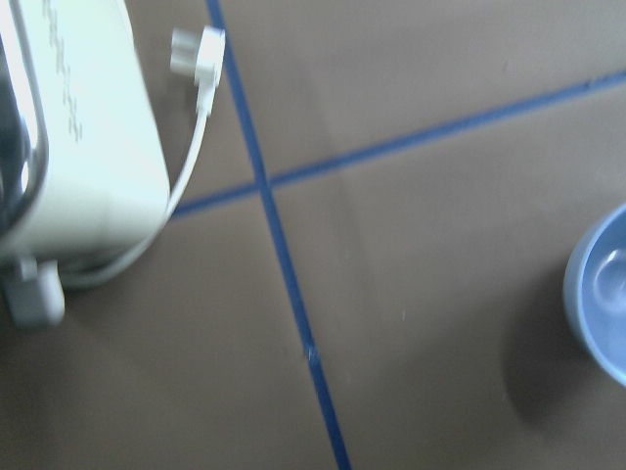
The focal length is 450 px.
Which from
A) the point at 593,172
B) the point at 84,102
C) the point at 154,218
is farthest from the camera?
the point at 593,172

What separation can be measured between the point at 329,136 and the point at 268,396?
204 millimetres

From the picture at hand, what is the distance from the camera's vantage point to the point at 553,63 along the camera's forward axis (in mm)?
349

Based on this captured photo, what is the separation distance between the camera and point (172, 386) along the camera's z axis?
0.348 m

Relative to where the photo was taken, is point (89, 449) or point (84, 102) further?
point (89, 449)

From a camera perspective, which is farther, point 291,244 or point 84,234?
point 291,244

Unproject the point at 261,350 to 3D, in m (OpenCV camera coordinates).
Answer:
(-0.040, 0.086, 0.348)

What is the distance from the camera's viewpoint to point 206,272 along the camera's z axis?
350 millimetres

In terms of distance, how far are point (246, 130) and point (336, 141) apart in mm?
70

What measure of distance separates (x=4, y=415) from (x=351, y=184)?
322mm

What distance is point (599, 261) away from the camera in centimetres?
34.2

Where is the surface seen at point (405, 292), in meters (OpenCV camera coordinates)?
(0.070, 0.042, 0.347)

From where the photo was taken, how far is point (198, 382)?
1.141 feet

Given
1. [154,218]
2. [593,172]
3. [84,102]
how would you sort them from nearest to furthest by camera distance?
[84,102], [154,218], [593,172]

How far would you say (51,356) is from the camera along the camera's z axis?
349 mm

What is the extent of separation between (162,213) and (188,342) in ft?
0.327

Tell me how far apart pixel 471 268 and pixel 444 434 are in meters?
0.127

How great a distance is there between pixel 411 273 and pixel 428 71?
0.156 meters

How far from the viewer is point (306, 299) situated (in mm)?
349

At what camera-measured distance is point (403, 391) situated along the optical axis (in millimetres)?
345

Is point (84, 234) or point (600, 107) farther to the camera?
point (600, 107)

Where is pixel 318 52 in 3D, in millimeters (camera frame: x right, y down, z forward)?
(4, -143, 352)

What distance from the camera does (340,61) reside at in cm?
35.2
